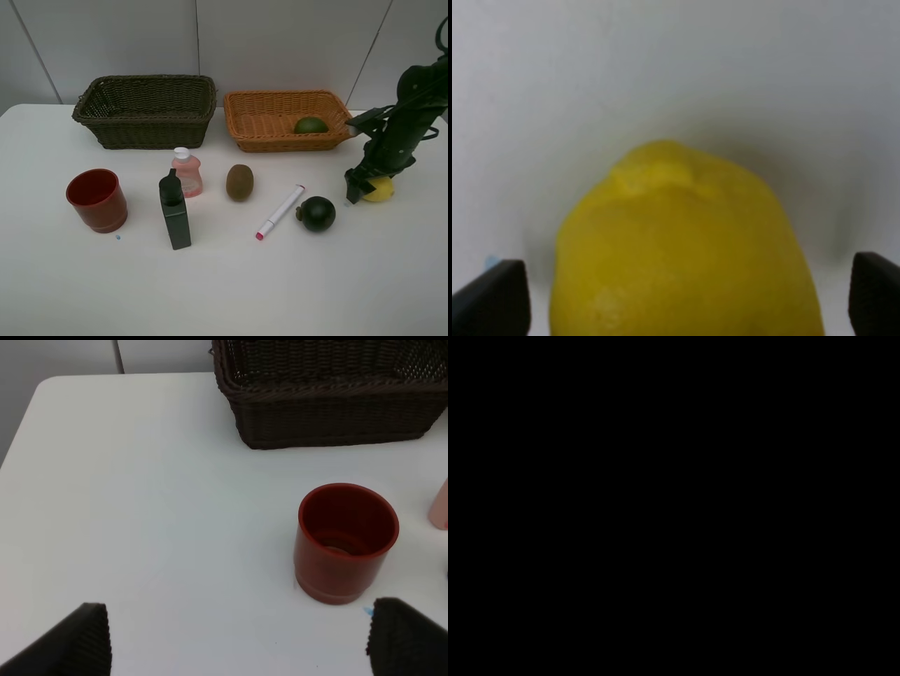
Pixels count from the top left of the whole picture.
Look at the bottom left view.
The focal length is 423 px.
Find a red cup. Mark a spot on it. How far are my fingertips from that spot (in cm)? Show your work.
Where the fingertips would meet: at (239, 614), depth: about 12.4 cm
Red cup: at (347, 539), depth: about 44.0 cm
Ahead = object depth - fingertip depth = 44.0 - 12.4 = 31.6 cm
Right of the fingertips: about 12.0 cm
Down from the fingertips: about -0.1 cm
Straight-line distance = sqrt(ahead^2 + right^2 + down^2) = sqrt(31.6^2 + 12.0^2 + (-0.1)^2) = 33.8 cm
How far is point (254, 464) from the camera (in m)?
0.543
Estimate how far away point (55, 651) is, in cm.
9.2
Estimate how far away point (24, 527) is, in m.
0.467
